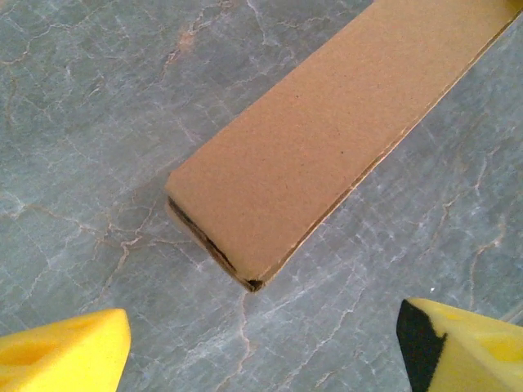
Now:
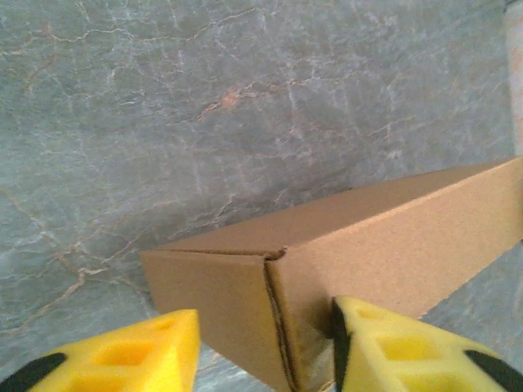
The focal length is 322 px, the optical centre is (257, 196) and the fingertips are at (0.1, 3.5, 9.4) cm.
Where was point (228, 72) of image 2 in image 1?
[172, 12]
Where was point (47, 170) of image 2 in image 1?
[59, 178]
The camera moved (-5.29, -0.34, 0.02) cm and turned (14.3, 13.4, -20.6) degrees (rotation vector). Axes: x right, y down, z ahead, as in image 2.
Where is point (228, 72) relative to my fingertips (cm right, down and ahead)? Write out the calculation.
In image 1: (172, 12)
Lens distortion: small
Without the rotation = (172, 12) rotated by (-14.3, -13.4, 20.6) degrees = (157, 68)
Shift in x = 157 - 228 = -71 px
Pixels from centre = 157 - 257 = -100 px
Depth = (focal length × move right - pixels from centre × move ahead) / shift = (322 × (-5.29) - (-100) × 0.02) / (-71) = (-1703.38 - (-2)) / (-71) = -1701.38 / (-71) = 24.0 cm
Right of the camera = (x - centre x) × depth / focal length = (228 - 257) × 24.0 / 322 = -2.2 cm
Down from the camera = (y - centre y) × depth / focal length = (72 - 196) × 24.0 / 322 = -9.2 cm
From the fingertips = (right, down, depth) - fingertips = (-2.2, -9.2, 24.0) - (0.1, 3.5, 9.4) = (-2.3, -12.7, 14.6) cm
Between the fingers? no
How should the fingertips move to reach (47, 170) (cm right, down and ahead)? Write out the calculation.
In image 1: (59, 178)
Lens distortion: small
Without the rotation = (59, 178) rotated by (-14.3, -13.4, 20.6) degrees = (-51, 165)
Shift in x = -51 - 47 = -98 px
Pixels from centre = -51 - 257 = -308 px
Depth = (focal length × move right - pixels from centre × move ahead) / shift = (322 × (-5.29) - (-308) × 0.02) / (-98) = (-1703.38 - (-6.16)) / (-98) = -1697.22 / (-98) = 17.3 cm
Right of the camera = (x - centre x) × depth / focal length = (47 - 257) × 17.3 / 322 = -11.3 cm
Down from the camera = (y - centre y) × depth / focal length = (170 - 196) × 17.3 / 322 = -1.4 cm
From the fingertips = (right, down, depth) - fingertips = (-11.3, -1.4, 17.3) - (0.1, 3.5, 9.4) = (-11.4, -4.9, 7.9) cm
Between the fingers? no
